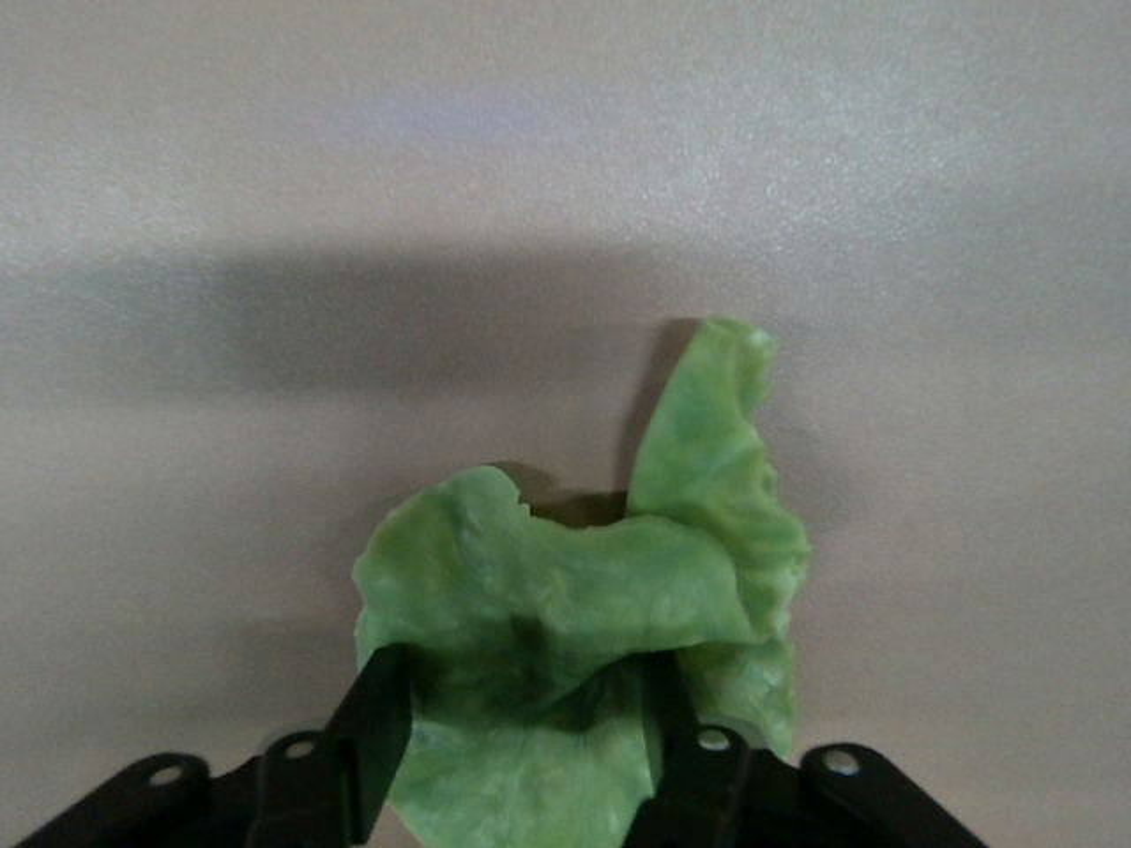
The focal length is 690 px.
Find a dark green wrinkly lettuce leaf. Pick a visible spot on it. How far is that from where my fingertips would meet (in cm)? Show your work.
Where the fingertips would meet: at (524, 675), depth ≈ 16.4 cm
Dark green wrinkly lettuce leaf: at (520, 610), depth ≈ 13.9 cm
Ahead = object depth - fingertip depth = 13.9 - 16.4 = -2.5 cm
Right of the fingertips ≈ 0.1 cm
Down from the fingertips ≈ -2.2 cm
Straight-line distance = sqrt(ahead^2 + right^2 + down^2) = sqrt((-2.5)^2 + 0.1^2 + (-2.2)^2) = 3.3 cm
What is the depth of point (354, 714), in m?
0.127
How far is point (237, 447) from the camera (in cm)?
14.5
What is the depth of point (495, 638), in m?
0.143
